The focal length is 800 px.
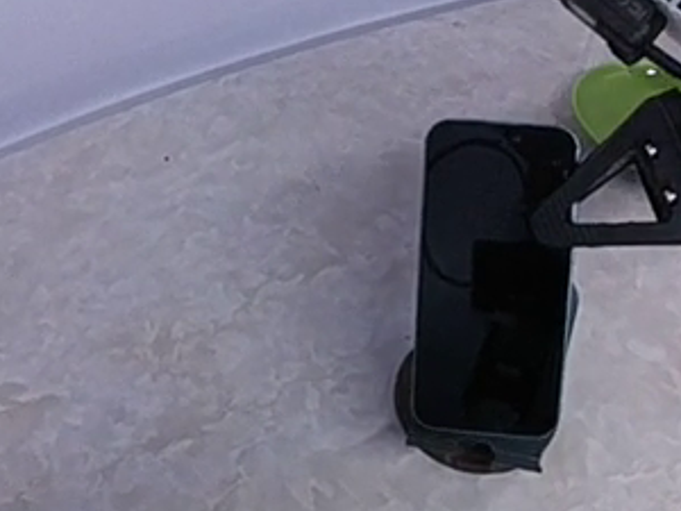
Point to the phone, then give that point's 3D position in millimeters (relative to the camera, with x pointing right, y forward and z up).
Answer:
(498, 282), at (74, 370, -12)

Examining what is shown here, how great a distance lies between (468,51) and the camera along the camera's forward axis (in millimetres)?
675

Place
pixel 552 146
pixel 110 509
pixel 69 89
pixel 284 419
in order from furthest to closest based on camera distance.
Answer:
pixel 69 89 > pixel 284 419 > pixel 110 509 > pixel 552 146

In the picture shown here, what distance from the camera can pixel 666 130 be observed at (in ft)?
0.998

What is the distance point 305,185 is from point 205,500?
23.8 cm

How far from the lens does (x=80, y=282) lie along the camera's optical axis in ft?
1.590

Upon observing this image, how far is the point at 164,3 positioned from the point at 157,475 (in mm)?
371

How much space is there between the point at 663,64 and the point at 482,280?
0.131m

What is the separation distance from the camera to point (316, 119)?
0.599 m

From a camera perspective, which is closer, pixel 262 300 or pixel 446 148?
pixel 446 148

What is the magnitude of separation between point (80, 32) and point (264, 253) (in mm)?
235

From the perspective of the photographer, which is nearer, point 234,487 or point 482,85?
point 234,487

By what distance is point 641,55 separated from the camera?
33.1 centimetres

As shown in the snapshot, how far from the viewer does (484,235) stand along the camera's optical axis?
0.368 m

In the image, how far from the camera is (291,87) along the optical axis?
626mm

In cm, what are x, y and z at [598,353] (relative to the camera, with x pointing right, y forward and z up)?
(15.6, 46.6, -5.7)

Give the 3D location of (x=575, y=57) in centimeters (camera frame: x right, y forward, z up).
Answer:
(20.5, 68.4, 18.0)

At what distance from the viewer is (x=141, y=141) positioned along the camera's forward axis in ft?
1.885
